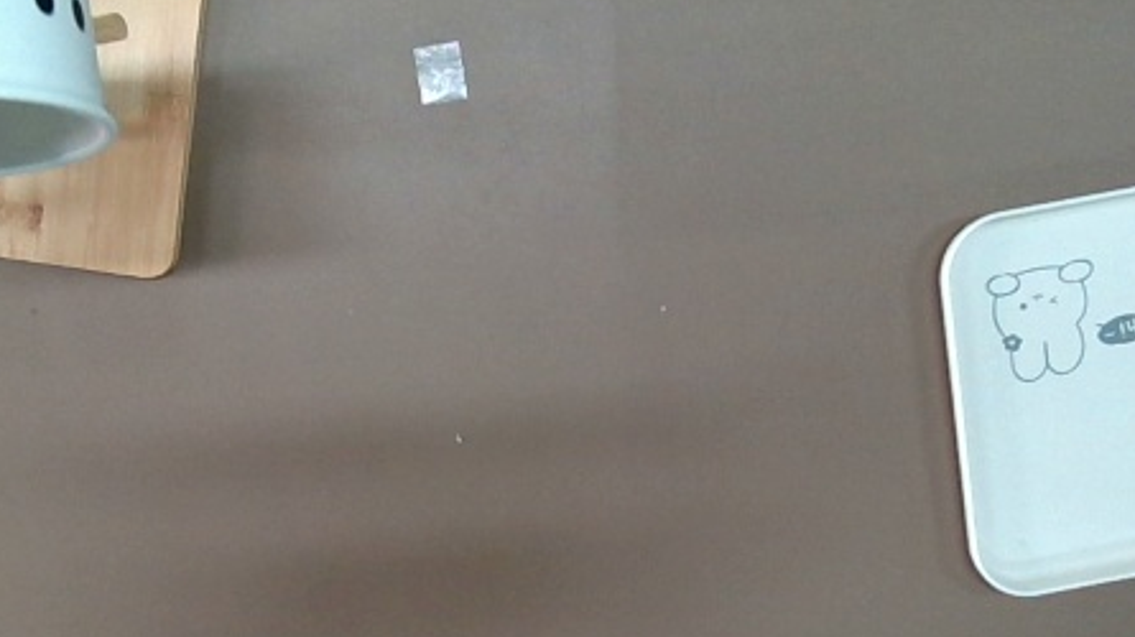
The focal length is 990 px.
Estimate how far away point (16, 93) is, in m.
0.248
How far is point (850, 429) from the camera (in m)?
0.549
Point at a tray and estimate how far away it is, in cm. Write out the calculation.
Location: (1092, 309)
Endpoints: (1091, 196), (1131, 577)
Size in pixels = sqrt((1131 - 1091)^2 + (577 - 196)^2) = 383 px
True size: about 21.8 cm
Distance from the camera = focal length * true size / size in pixels = 990 * 21.8 / 383 = 56.3 cm
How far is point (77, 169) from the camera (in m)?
0.509
